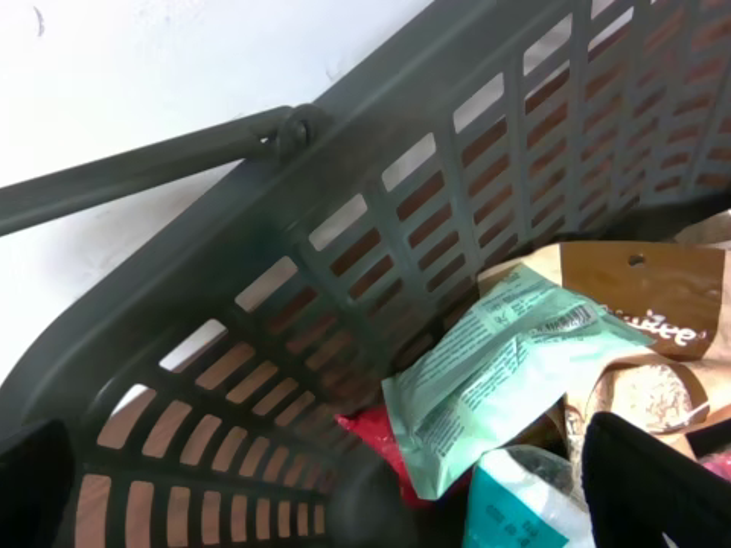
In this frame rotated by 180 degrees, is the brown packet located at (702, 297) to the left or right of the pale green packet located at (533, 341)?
left
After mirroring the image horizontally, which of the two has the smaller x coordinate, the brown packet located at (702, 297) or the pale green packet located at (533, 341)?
the brown packet
